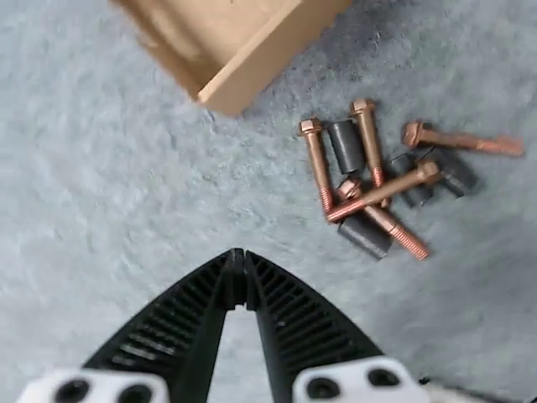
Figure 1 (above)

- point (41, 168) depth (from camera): 0.328 m
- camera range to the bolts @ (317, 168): 0.265 m
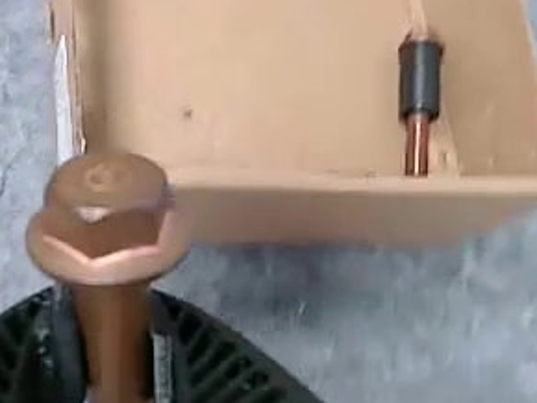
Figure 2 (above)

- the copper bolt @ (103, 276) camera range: 0.110 m
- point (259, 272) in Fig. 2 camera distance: 0.347 m
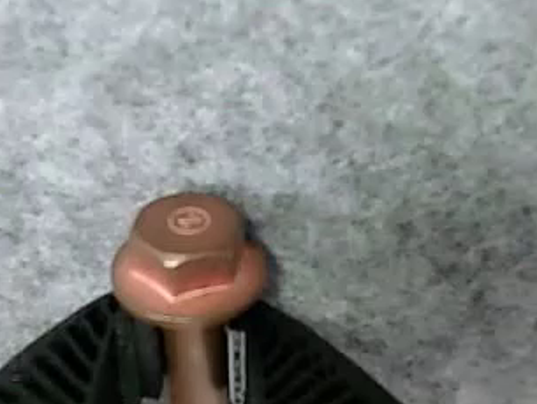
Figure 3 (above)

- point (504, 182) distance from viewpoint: 0.107 m
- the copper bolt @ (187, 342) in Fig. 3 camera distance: 0.115 m
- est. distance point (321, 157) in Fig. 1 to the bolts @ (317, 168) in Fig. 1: 0.008 m
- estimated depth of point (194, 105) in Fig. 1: 0.288 m
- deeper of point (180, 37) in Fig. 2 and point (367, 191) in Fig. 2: point (180, 37) in Fig. 2
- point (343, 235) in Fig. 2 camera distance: 0.338 m
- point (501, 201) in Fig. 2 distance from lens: 0.324 m
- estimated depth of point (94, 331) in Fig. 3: 0.115 m
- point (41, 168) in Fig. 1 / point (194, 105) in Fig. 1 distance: 0.151 m
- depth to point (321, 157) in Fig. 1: 0.265 m
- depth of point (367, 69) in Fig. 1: 0.259 m
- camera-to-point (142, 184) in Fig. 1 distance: 0.303 m
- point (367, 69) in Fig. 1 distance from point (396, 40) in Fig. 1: 0.025 m
